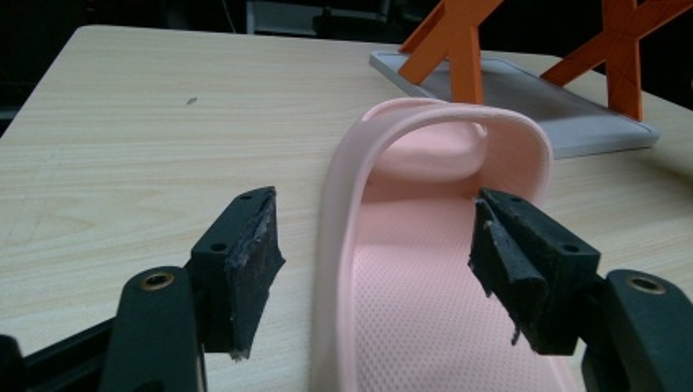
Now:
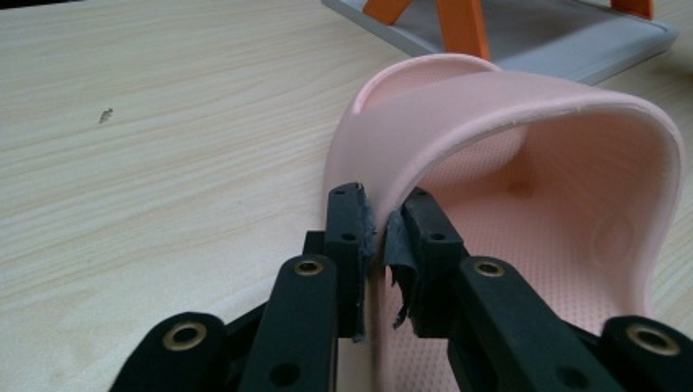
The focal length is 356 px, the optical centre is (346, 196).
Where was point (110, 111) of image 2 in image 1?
[195, 99]
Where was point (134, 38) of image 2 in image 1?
[223, 60]
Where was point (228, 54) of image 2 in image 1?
[287, 82]
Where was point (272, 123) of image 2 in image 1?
[307, 128]
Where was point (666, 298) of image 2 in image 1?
hidden
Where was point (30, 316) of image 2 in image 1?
[120, 195]
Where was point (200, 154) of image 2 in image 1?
[250, 135]
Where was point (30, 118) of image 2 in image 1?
[142, 93]
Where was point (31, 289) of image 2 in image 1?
[124, 182]
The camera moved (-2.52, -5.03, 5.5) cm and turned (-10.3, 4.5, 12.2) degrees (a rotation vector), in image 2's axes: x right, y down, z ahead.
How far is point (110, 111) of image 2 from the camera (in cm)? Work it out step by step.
Same point in image 1: (195, 99)
Lens distortion: small
Without the rotation = (195, 99) rotated by (10.3, -4.5, -12.2) degrees = (124, 63)
Disparity in y = 63 - 111 = -48 px
Pixels from centre = 63 - 196 = -133 px
Depth = (focal length * move down - pixels from centre * move ahead) / disparity = (356 * (-5.03) - (-133) * 5.5) / (-48) = (-1790.68 - (-731.5)) / (-48) = -1059.18 / (-48) = 22.1 cm
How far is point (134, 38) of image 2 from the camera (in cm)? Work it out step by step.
Same point in image 1: (223, 60)
Lens distortion: small
Without the rotation = (223, 60) rotated by (10.3, -4.5, -12.2) degrees = (142, 11)
Disparity in y = 11 - 38 = -27 px
Pixels from centre = 11 - 196 = -185 px
Depth = (focal length * move down - pixels from centre * move ahead) / disparity = (356 * (-5.03) - (-185) * 5.5) / (-27) = (-1790.68 - (-1017.5)) / (-27) = -773.18 / (-27) = 28.6 cm
